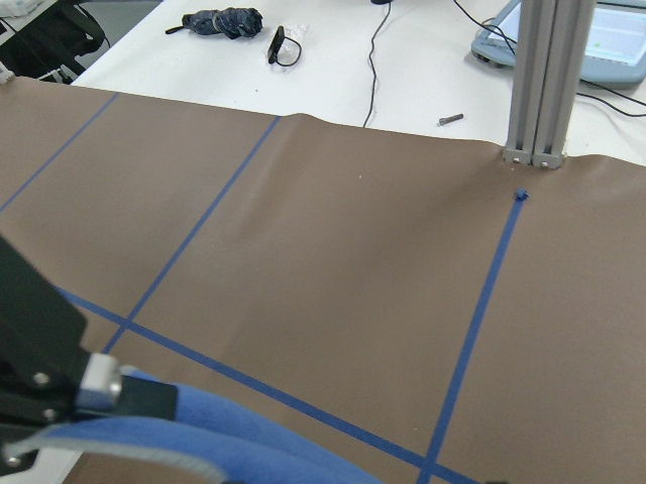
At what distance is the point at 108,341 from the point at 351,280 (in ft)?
1.031

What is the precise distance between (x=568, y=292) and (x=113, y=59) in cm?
127.5

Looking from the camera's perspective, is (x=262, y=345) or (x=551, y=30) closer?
(x=551, y=30)

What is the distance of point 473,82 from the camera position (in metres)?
0.862

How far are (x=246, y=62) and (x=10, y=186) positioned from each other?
1.852 ft

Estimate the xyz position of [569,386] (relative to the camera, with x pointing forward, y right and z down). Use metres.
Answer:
(0.425, 0.224, 0.133)

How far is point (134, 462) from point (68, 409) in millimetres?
308

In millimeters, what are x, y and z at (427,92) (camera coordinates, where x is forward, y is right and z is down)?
(877, 194, -279)

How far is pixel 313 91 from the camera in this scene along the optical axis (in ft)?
3.170

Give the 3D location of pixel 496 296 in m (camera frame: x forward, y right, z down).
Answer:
(0.493, 0.181, 0.060)

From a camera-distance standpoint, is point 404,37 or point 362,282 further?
point 404,37

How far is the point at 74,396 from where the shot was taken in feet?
0.736

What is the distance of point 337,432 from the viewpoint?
0.451m

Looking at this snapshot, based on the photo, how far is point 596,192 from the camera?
53.7cm

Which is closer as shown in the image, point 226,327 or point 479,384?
point 479,384

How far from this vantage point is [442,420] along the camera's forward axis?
434 millimetres

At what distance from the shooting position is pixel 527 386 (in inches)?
17.06

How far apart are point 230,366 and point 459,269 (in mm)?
278

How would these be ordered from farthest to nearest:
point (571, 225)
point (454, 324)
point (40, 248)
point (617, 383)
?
point (40, 248)
point (571, 225)
point (454, 324)
point (617, 383)

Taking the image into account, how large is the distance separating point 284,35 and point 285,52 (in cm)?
3.7

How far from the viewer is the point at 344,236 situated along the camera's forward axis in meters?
0.590

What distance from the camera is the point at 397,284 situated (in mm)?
531

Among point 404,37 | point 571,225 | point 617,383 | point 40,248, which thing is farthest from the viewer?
point 404,37
